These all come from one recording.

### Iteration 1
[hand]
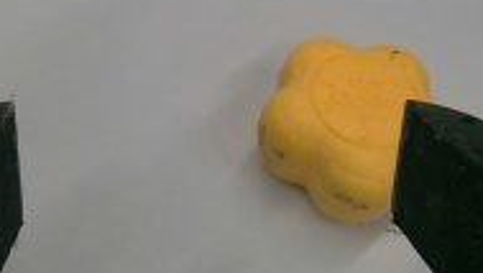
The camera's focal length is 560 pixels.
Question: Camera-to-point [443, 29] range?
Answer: 259 millimeters from the camera.


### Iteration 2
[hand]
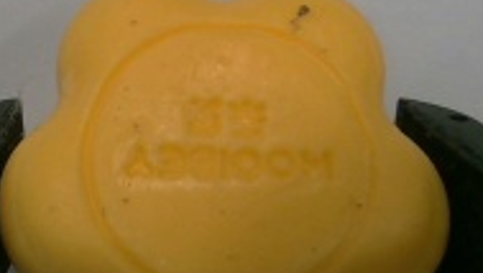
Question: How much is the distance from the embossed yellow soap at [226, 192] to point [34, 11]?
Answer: approx 72 millimeters


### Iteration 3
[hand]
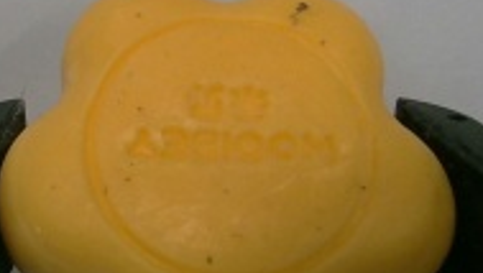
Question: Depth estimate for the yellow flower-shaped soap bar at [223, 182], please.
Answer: Depth: 68 millimeters.


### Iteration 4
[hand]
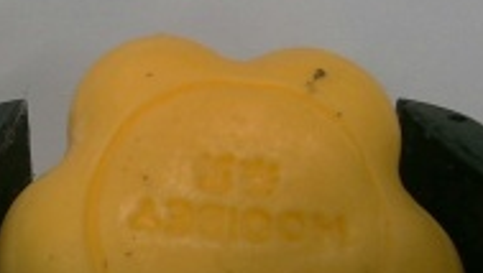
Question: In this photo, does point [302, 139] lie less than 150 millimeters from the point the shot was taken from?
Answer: yes

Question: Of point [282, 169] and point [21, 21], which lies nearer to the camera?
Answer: Point [282, 169] is nearer the lens.

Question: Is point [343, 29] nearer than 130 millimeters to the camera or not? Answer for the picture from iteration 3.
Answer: yes


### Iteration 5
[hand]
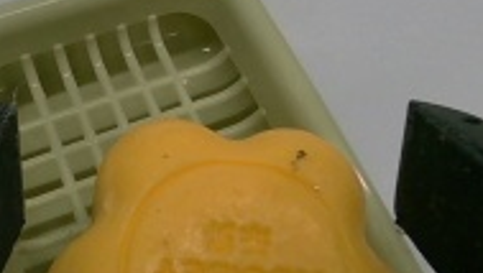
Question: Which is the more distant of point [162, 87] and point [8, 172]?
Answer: Point [162, 87], it's more distant.

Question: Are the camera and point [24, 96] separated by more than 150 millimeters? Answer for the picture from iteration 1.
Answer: yes

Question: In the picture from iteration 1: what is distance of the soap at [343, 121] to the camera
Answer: Estimated at 185 millimeters.

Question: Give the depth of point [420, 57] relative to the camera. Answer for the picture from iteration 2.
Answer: I'd estimate 123 millimeters.

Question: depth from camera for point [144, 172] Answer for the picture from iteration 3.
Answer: It's roughly 67 millimeters from the lens.

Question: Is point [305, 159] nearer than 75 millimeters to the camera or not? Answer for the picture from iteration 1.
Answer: no

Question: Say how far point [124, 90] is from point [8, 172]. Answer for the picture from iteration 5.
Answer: About 60 millimeters.

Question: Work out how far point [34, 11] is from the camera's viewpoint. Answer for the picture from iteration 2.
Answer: Around 112 millimeters.

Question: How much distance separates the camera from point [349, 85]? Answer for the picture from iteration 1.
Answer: I'd say 192 millimeters.

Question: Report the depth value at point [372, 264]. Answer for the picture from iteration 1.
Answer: That's 198 millimeters.

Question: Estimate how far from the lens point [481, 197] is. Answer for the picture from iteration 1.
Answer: I'd say 85 millimeters.

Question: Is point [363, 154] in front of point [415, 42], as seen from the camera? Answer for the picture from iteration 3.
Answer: yes

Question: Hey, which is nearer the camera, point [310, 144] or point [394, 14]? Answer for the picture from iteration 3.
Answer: Pretty sure it's point [310, 144].

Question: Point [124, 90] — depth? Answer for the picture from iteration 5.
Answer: 141 millimeters or so.

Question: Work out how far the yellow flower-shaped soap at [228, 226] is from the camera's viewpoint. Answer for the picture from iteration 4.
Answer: Approximately 68 millimeters.

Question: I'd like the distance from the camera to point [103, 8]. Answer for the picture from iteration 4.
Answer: Around 132 millimeters.

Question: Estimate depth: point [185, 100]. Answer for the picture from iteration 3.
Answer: I'd estimate 70 millimeters.

